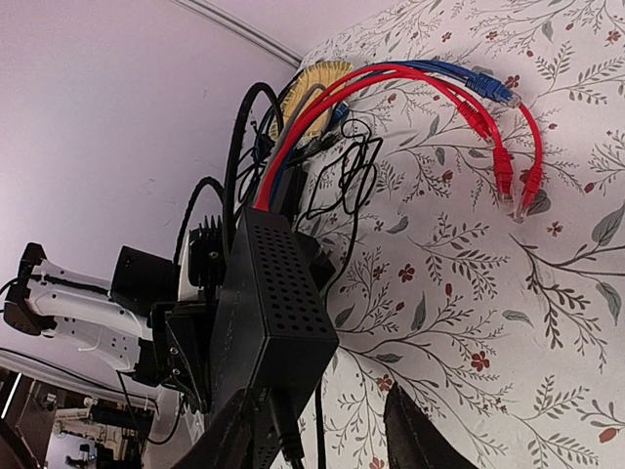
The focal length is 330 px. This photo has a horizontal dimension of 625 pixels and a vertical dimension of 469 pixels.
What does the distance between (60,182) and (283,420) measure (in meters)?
0.783

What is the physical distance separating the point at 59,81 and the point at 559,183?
0.896 m

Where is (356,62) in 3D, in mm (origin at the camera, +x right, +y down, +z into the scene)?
(73, -289, 511)

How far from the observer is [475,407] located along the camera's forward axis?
7.22 inches

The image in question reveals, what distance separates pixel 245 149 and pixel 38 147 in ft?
1.689

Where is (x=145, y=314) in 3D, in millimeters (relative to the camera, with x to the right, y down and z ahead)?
(-180, 86, 316)

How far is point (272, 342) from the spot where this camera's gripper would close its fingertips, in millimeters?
24

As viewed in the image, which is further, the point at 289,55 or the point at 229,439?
the point at 289,55

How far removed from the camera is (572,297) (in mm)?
158

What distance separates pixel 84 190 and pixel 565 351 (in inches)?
33.57

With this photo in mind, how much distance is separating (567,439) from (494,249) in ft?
0.461

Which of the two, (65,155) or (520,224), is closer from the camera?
(520,224)

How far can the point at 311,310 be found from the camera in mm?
114

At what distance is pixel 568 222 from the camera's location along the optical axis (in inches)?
6.84

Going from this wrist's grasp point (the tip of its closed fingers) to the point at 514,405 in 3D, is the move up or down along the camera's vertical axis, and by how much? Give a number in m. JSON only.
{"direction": "down", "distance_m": 0.056}

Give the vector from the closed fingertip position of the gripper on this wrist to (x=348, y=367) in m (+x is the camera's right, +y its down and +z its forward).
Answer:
(0.031, 0.074, 0.201)

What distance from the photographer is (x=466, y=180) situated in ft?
0.851

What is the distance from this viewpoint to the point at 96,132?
2.052ft

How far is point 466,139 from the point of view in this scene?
27.3cm

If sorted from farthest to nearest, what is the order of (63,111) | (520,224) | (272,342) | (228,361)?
(63,111) > (520,224) > (228,361) > (272,342)

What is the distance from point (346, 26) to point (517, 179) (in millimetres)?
561

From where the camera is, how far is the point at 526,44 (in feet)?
0.770

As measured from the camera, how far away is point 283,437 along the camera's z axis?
0.095 m

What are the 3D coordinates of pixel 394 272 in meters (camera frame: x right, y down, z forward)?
(0.072, 0.035, 0.294)

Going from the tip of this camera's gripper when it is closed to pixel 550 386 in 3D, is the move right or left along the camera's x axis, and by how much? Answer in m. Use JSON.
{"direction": "right", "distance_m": 0.139}

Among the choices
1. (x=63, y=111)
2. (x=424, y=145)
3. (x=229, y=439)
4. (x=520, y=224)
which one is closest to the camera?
(x=229, y=439)
